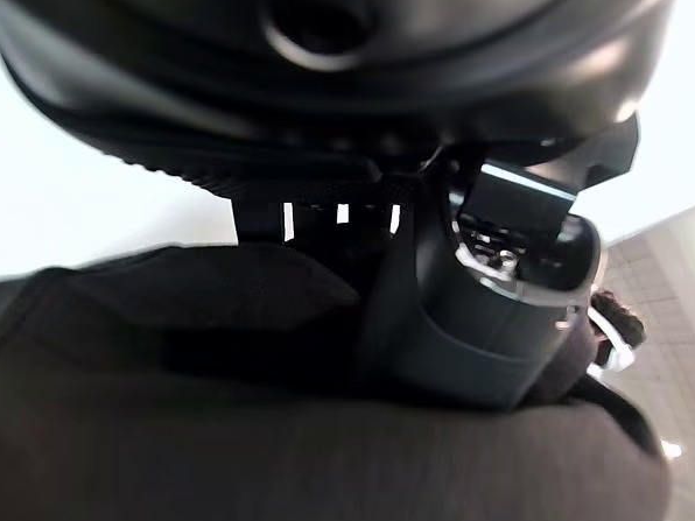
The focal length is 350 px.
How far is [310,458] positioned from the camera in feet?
0.215

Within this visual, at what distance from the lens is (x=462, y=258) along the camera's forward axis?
0.063 metres

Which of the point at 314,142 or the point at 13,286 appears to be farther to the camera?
the point at 13,286

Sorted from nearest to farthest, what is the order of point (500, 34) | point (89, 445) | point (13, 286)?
point (500, 34)
point (89, 445)
point (13, 286)

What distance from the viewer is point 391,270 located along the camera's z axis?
75mm

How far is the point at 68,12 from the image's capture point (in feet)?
0.137

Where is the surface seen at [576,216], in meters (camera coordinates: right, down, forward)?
(0.050, -0.010, 0.075)

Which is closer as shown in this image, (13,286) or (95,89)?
(95,89)

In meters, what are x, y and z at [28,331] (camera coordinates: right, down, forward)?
(-0.079, 0.018, 0.090)

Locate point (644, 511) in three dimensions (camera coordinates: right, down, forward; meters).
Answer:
(0.060, 0.051, 0.067)

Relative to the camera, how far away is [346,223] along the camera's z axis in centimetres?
12.3

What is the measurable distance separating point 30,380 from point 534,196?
0.371 ft

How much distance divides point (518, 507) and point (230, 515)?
0.172ft

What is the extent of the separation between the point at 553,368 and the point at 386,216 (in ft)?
0.216

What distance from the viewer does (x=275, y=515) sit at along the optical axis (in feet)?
0.195

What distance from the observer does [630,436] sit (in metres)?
0.084

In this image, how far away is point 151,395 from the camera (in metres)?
0.075

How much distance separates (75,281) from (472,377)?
108 mm

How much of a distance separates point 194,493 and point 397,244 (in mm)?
59

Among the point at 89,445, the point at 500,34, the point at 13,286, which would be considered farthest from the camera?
the point at 13,286

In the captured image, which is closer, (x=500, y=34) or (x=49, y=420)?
(x=500, y=34)

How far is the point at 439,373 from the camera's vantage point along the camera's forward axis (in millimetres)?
72

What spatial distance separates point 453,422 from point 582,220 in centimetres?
5.0
